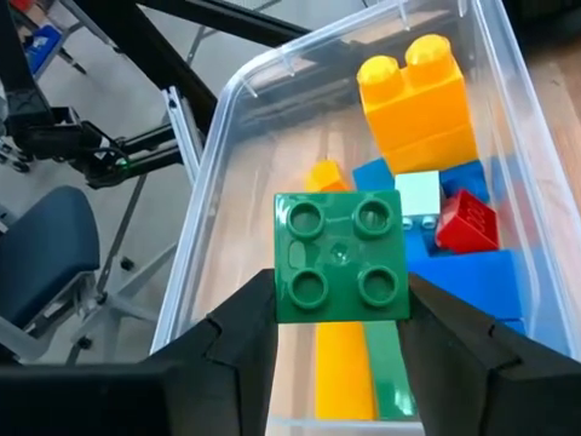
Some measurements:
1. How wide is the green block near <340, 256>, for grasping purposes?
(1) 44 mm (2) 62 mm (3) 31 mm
3
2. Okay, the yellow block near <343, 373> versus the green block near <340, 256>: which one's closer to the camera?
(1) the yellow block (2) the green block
2
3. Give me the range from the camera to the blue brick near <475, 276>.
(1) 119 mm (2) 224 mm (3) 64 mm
2
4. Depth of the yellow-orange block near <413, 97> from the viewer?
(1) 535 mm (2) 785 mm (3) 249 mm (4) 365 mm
3
